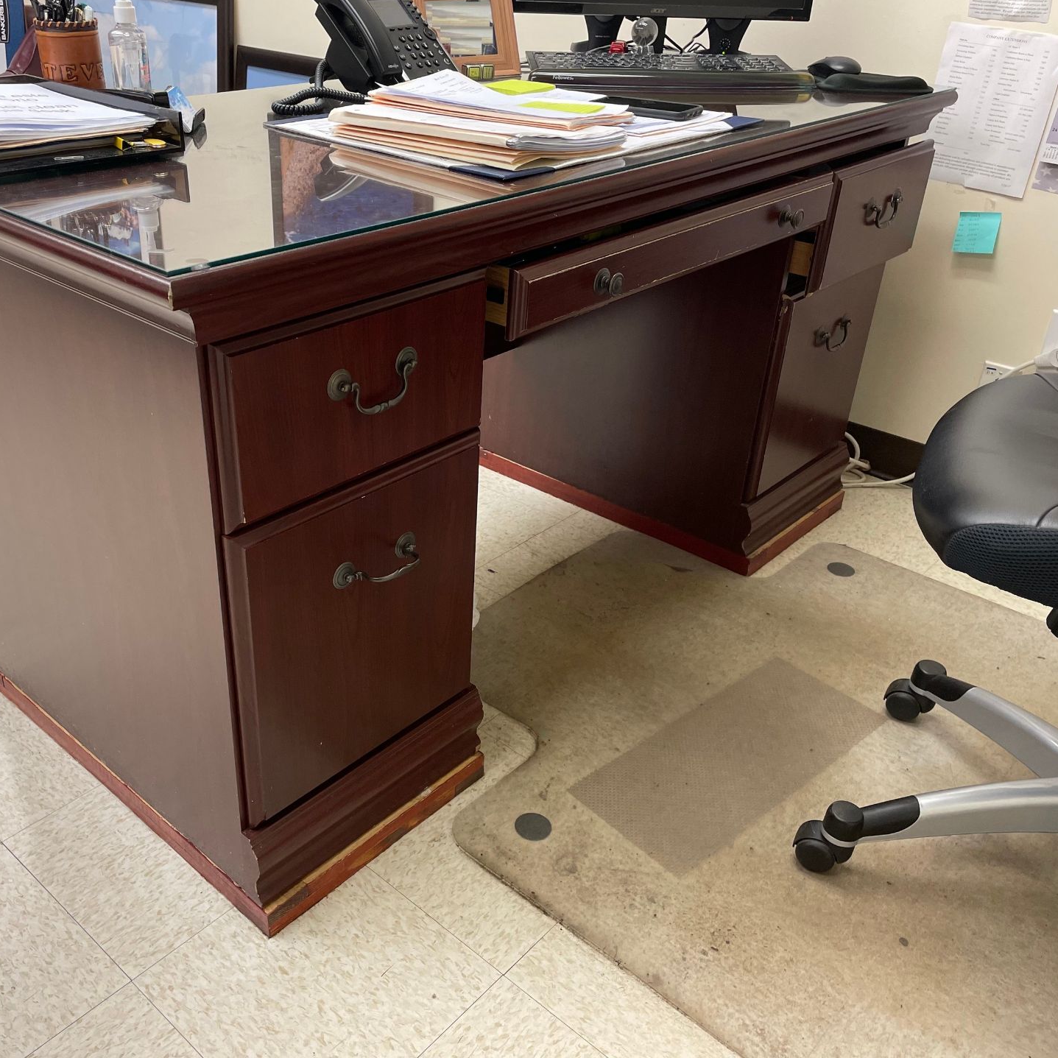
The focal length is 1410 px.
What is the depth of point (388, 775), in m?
1.710
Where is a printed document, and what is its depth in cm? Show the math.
Pixel: (995, 105)
Edges: (974, 188), (1013, 31)
Apparent size = √((1013 − 974)² + (188 − 31)²) = 162 px
Physical size ≈ 25.7 cm
Depth = focal length × physical size ÷ apparent size = 1410 × 25.7 ÷ 162 = 223.7 cm
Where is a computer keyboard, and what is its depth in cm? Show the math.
Pixel: (668, 70)
Edges: (527, 65), (813, 79)
Apparent size = √((813 − 527)² + (79 − 65)²) = 286 px
Physical size ≈ 41.6 cm
Depth = focal length × physical size ÷ apparent size = 1410 × 41.6 ÷ 286 = 205.1 cm
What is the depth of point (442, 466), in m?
1.580
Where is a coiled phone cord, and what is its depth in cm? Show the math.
Pixel: (316, 94)
Edges: (271, 108), (361, 94)
Apparent size = √((361 − 271)² + (108 − 94)²) = 91 px
Physical size ≈ 11.9 cm
Depth = focal length × physical size ÷ apparent size = 1410 × 11.9 ÷ 91 = 184.4 cm
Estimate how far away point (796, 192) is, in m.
1.855
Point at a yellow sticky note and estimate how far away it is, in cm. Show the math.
Pixel: (567, 107)
Edges: (521, 105), (604, 110)
Apparent size = √((604 − 521)² + (110 − 105)²) = 83 px
Physical size ≈ 9.4 cm
Depth = focal length × physical size ÷ apparent size = 1410 × 9.4 ÷ 83 = 159.7 cm
